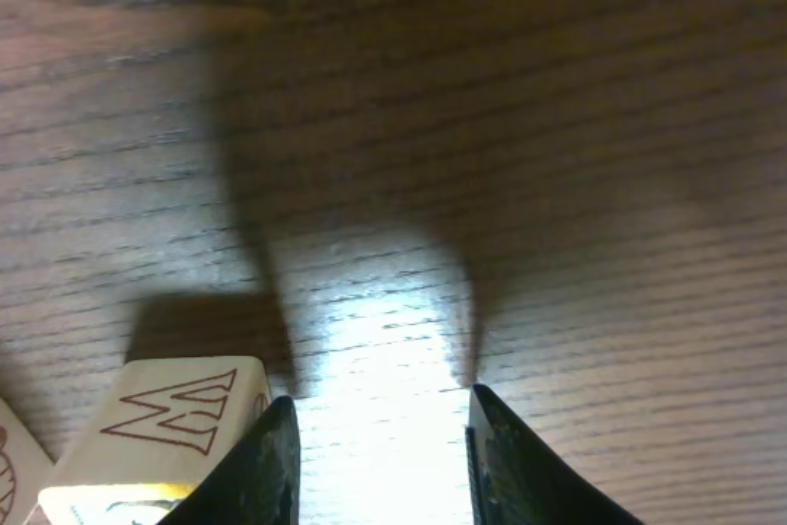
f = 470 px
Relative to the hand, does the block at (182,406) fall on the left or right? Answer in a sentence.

The block at (182,406) is positioned to the gripper's left.

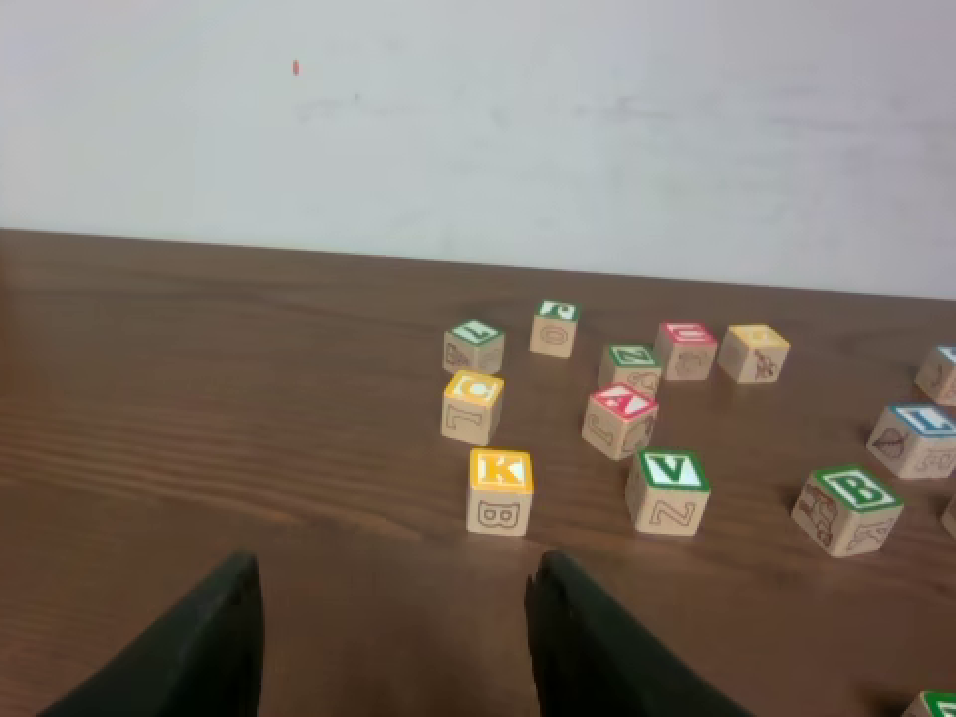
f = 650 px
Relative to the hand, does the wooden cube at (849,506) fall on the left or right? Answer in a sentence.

The wooden cube at (849,506) is positioned to the gripper's right.

